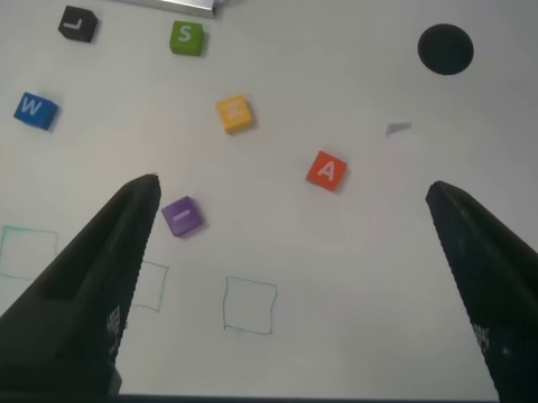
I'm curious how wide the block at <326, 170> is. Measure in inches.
1.2 in

